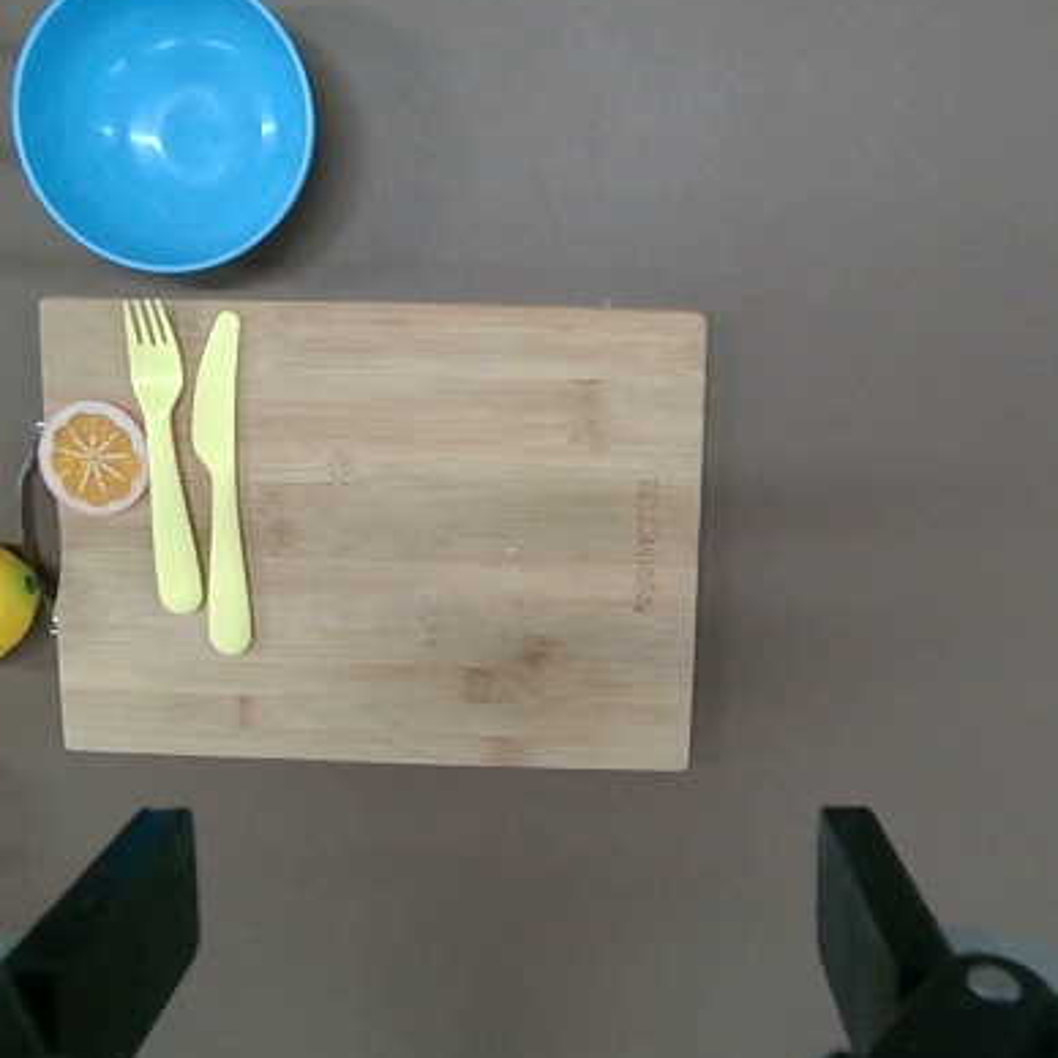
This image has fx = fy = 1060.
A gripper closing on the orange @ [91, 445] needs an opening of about fifty-three millimetres.
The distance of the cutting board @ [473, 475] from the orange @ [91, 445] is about one hundred ninety-one millimetres.
